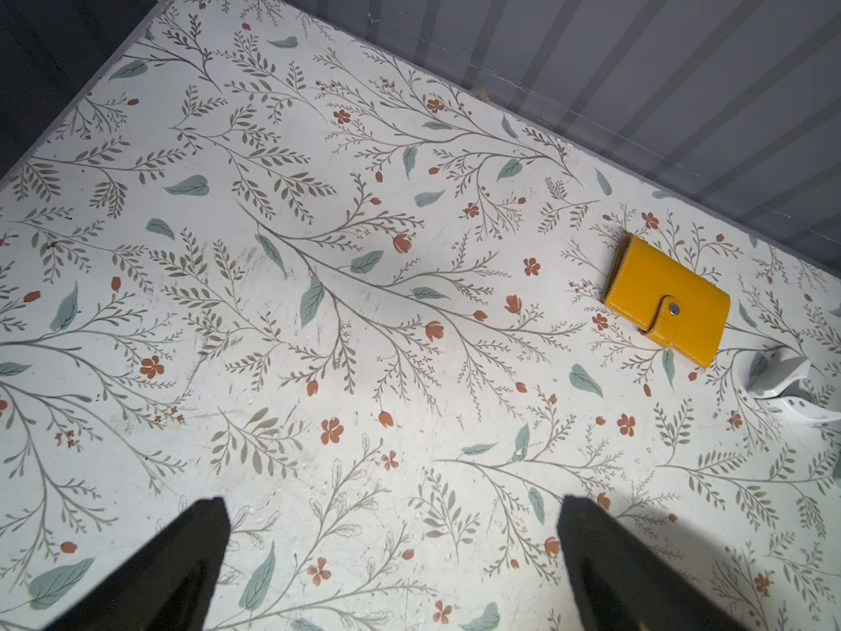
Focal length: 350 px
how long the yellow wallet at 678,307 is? 10.7 cm
